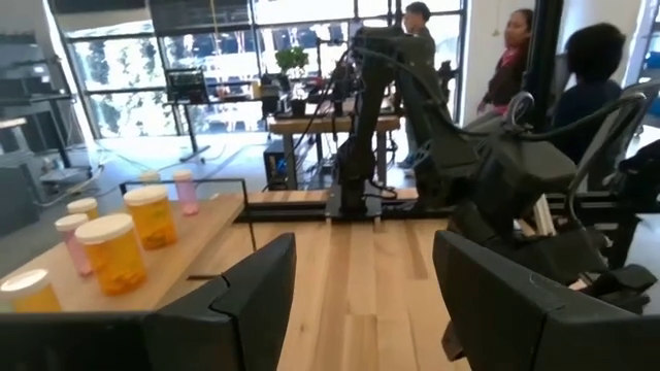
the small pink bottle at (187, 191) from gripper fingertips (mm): 419
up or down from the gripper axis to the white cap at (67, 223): down
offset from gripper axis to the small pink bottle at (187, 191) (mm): left by 217, down by 108
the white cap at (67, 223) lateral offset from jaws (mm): left by 276
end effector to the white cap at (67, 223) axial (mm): 200
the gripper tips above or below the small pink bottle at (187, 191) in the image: below
